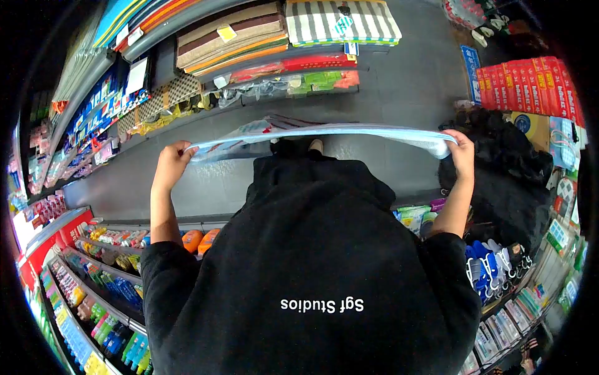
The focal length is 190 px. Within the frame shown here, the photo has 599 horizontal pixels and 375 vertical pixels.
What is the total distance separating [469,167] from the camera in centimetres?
30.9

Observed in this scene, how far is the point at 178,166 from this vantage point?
1.097 ft

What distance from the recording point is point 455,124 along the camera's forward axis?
1.16m

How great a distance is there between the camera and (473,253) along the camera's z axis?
2.118ft

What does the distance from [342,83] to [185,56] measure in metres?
0.82

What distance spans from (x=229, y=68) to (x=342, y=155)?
0.90 m

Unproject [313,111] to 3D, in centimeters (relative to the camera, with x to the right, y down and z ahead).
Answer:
(8.5, -54.3, 120.1)

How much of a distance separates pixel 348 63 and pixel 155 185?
802 millimetres

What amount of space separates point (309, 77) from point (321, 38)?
456 mm

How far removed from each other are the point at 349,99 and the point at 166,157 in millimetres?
1131

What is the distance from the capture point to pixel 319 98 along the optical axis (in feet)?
3.58

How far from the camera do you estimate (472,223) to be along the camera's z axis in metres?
1.10

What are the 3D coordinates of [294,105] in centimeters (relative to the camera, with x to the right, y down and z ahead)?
(-4.0, -55.3, 112.6)

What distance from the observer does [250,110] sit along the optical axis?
1.13m

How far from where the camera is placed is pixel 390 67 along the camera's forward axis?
1046mm

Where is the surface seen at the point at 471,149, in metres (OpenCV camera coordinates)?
(0.399, -0.101, 0.305)

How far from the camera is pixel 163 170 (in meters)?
0.31
